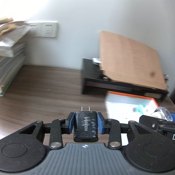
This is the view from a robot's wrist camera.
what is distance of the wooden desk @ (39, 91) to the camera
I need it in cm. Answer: 35.0 cm
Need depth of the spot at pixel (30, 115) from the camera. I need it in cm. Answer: 25.8 cm
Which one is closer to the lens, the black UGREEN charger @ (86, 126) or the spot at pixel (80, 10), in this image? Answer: the black UGREEN charger @ (86, 126)
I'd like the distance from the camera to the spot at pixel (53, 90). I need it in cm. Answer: 37.2 cm
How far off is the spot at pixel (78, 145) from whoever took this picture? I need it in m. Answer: 0.058 m
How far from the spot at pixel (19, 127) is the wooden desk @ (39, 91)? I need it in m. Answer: 0.162 m
